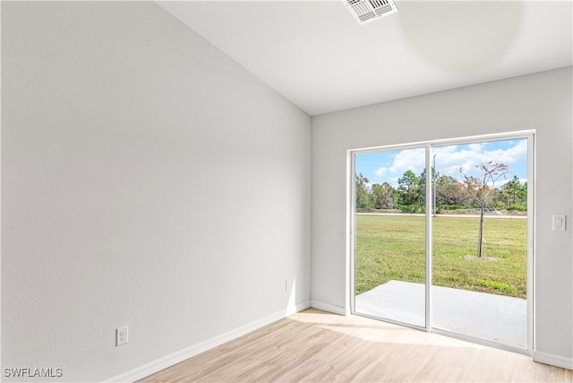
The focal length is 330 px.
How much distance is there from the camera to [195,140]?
9.63 ft

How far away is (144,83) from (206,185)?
3.20ft

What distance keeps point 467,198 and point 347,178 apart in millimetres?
1307

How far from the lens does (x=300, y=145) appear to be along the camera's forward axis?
413 cm

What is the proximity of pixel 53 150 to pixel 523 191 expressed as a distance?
3751 millimetres

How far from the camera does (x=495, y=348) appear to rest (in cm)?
299

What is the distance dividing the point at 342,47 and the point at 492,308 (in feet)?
9.08

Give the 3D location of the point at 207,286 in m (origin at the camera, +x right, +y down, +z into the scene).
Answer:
(-0.72, 0.87, 2.99)

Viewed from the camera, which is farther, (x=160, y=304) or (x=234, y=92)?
(x=234, y=92)

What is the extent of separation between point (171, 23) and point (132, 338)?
100 inches

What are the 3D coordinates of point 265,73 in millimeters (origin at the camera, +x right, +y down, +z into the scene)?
(-221, -1240, 3441)

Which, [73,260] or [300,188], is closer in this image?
[73,260]

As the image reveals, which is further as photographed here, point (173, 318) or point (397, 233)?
point (397, 233)

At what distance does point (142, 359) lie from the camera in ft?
8.26

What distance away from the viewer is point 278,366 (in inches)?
106

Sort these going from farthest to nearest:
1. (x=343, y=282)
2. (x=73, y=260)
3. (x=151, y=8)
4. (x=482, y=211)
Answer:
(x=343, y=282)
(x=482, y=211)
(x=151, y=8)
(x=73, y=260)

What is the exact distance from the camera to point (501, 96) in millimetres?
2951

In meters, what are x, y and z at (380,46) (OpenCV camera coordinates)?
(0.79, -1.21, 2.74)

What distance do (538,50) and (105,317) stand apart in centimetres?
376

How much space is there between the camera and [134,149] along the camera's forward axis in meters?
2.52

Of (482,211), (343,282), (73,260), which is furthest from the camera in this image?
(343,282)

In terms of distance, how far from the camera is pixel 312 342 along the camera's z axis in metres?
3.16

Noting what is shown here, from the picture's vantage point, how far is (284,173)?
12.7ft
